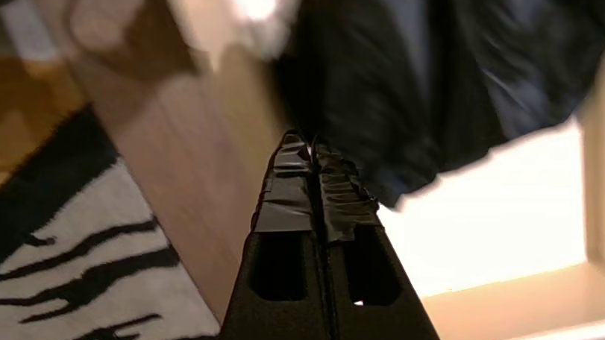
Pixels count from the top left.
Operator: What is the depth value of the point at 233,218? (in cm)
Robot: The depth is 70.5 cm.
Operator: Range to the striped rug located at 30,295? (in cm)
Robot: Around 74.4 cm.
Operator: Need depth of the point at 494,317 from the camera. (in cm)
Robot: Depth: 37.1 cm.
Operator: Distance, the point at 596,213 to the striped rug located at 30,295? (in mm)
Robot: Estimated: 774 mm.
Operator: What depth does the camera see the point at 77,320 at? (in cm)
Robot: Around 77.2 cm.
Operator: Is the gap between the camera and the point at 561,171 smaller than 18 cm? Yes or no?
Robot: No
